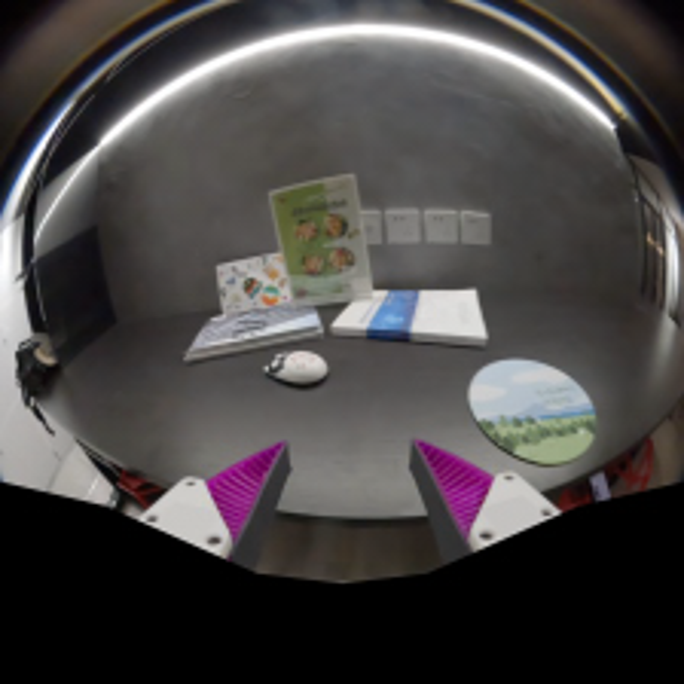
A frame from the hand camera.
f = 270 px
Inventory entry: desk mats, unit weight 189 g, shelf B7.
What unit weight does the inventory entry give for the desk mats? The entry gives a unit weight of 189 g.
Which of the spot at (471, 285) and the blue-and-white book at (410, 316) is at the greater distance from the camera? spot at (471, 285)
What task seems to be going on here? The open gripper is facing a desk with a mouse, a mat and some books, perhaps to pick up or tidy something, but the exact task isn't clear.
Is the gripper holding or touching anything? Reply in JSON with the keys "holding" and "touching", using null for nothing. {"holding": null, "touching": null}
What's the camera's distance to the small white mouse at (297, 367)? [metres] Just the number. 0.386
farther from camera: the spot at (251, 325) or the round mouse mat at (535, 407)? spot at (251, 325)
Which lies at a shorter distance from the camera: the spot at (206, 459) or the spot at (410, 196)? spot at (206, 459)
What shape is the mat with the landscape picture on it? The mat is round.
